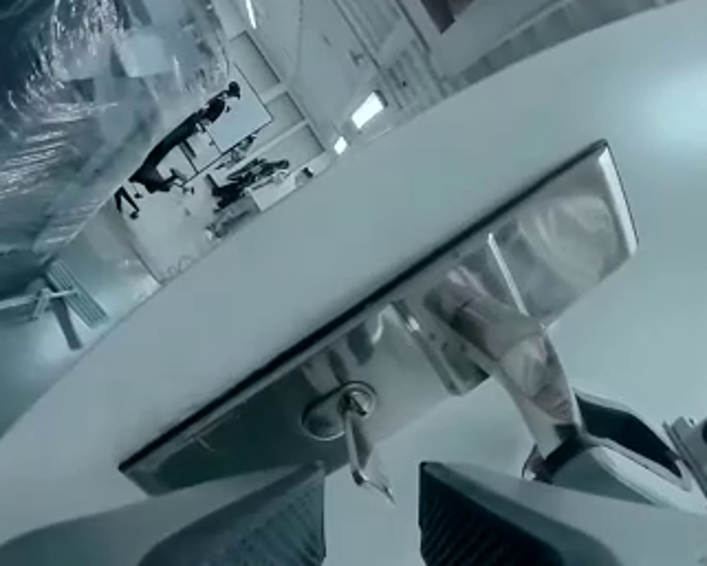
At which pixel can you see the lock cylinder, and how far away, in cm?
(338, 401), 15 cm
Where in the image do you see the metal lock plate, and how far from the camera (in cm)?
(547, 243), 15 cm
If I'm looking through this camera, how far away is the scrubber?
Scrubber not found
